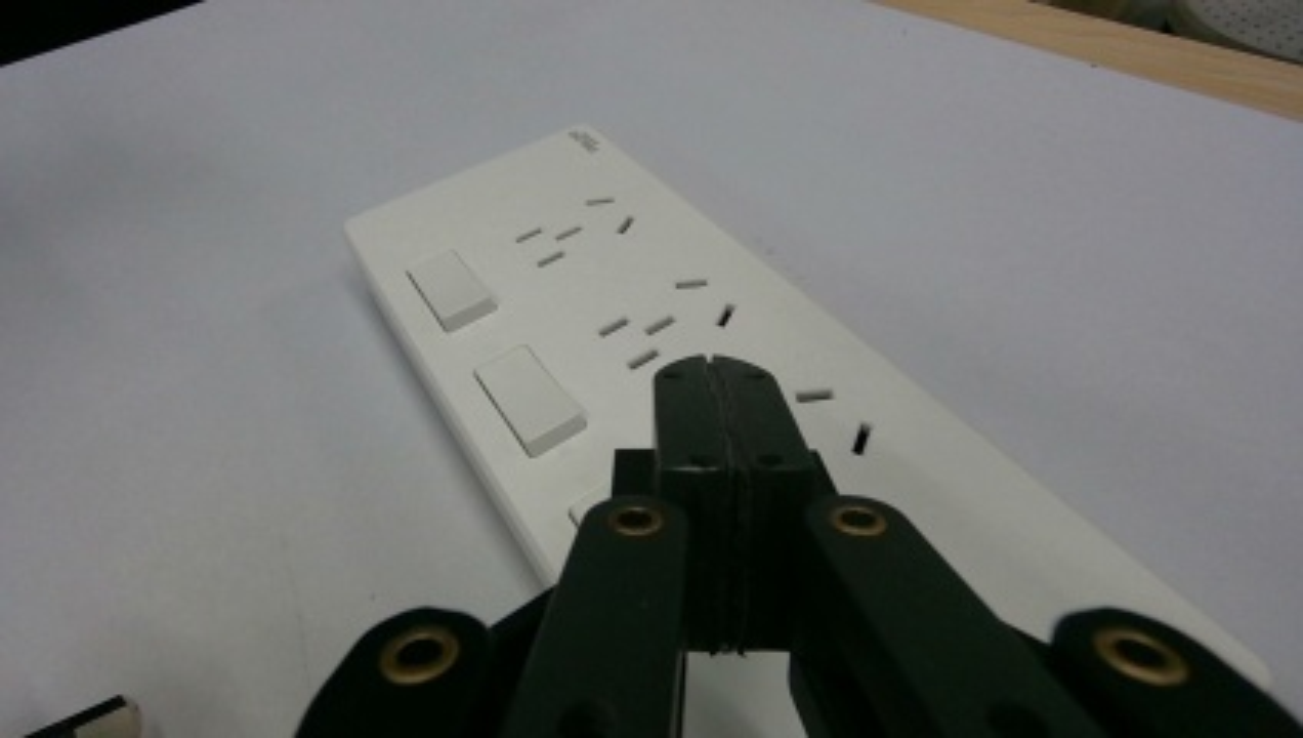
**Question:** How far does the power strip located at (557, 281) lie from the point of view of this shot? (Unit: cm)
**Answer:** approximately 16.9 cm

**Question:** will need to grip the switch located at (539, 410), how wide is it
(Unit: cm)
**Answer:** approximately 1.3 cm

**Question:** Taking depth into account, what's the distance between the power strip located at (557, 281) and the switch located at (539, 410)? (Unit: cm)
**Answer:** approximately 4.1 cm

